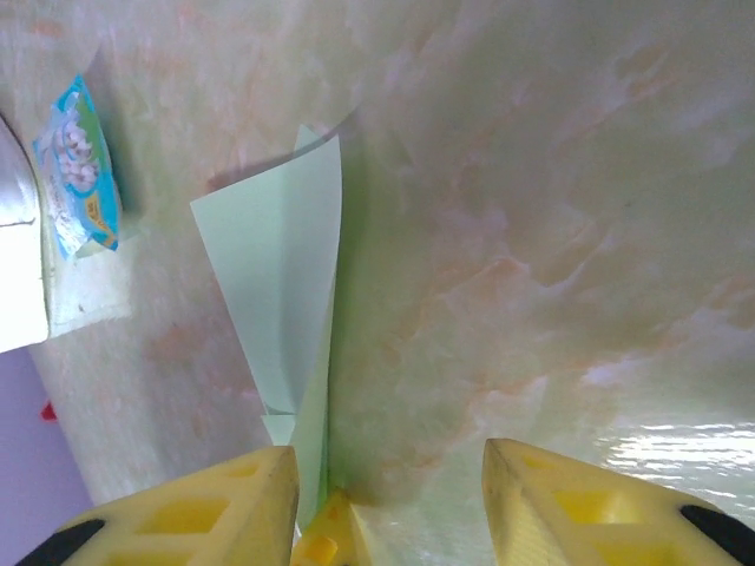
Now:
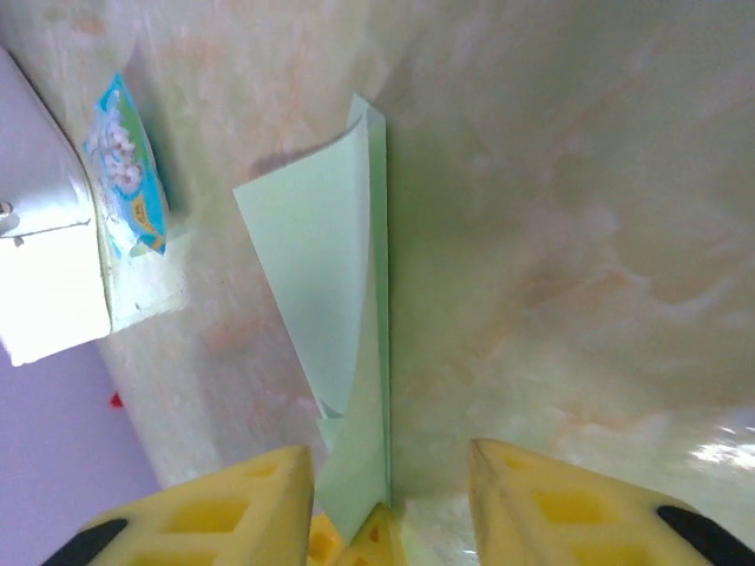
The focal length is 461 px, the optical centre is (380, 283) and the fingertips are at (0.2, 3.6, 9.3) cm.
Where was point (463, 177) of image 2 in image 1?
[391, 183]
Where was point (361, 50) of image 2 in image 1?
[310, 71]
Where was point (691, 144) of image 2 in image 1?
[555, 159]
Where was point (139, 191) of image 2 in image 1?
[94, 189]
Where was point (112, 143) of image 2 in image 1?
[68, 142]
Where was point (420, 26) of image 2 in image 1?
[358, 56]
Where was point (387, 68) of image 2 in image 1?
[331, 88]
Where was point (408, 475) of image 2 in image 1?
[344, 455]
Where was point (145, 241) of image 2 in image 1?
[97, 238]
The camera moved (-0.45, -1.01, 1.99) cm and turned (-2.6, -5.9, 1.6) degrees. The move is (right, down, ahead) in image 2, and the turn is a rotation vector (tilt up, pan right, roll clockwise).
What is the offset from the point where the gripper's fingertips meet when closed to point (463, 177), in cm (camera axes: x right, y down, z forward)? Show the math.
Same point in image 1: (391, 183)
Lens distortion: small
Without the rotation = (391, 183) rotated by (2.6, 5.9, -1.6) degrees = (436, 159)
Parallax in x = 436 − 463 = -27 px
Pixels from centre = 436 − 380 = 56 px
Depth = (focal length × move right − pixels from centre × move ahead) ÷ parallax = (461 × (-0.45) − 56 × 1.99) ÷ (-27) = (-207.45 − 111.44) ÷ (-27) = -318.89 ÷ (-27) = 11.8 cm
Right of the camera = (x − centre x) × depth ÷ focal length = (463 − 380) × 11.8 ÷ 461 = 2.1 cm
Down from the camera = (y − centre y) × depth ÷ focal length = (177 − 283) × 11.8 ÷ 461 = -2.7 cm
From the fingertips = (right, down, depth) − fingertips = (2.1, -2.7, 11.8) − (0.2, 3.6, 9.3) = (1.9, -6.3, 2.5) cm
Would the fingertips close on that exact spot? no
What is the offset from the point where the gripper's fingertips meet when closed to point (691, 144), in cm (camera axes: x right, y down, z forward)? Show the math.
Same point in image 1: (555, 159)
Lens distortion: small
Without the rotation = (555, 159) rotated by (2.6, 5.9, -1.6) degrees = (611, 124)
Parallax in x = 611 − 691 = -80 px
Pixels from centre = 611 − 380 = 231 px
Depth = (focal length × move right − pixels from centre × move ahead) ÷ parallax = (461 × (-0.45) − 231 × 1.99) ÷ (-80) = (-207.45 − 459.69) ÷ (-80) = -667.14 ÷ (-80) = 8.3 cm
Right of the camera = (x − centre x) × depth ÷ focal length = (691 − 380) × 8.3 ÷ 461 = 5.6 cm
Down from the camera = (y − centre y) × depth ÷ focal length = (144 − 283) × 8.3 ÷ 461 = -2.5 cm
From the fingertips = (right, down, depth) − fingertips = (5.6, -2.5, 8.3) − (0.2, 3.6, 9.3) = (5.4, -6.1, -1.0) cm
Would the fingertips close on that exact spot? no
